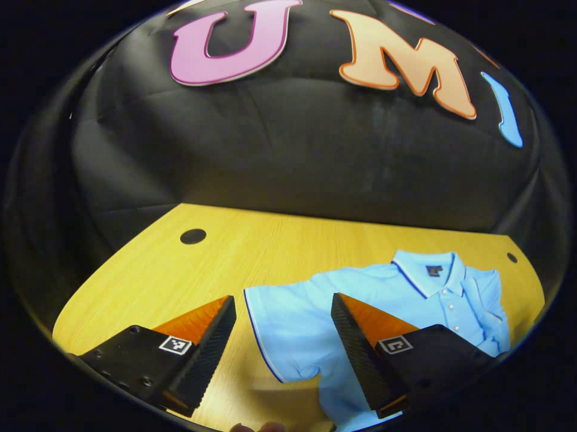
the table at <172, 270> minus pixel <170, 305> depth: 5.5 cm.
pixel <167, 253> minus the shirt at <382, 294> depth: 5.0 cm.
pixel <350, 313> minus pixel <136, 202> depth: -30.1 cm.
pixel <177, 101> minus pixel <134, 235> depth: -15.9 cm.
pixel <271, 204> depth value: 41.0 cm.
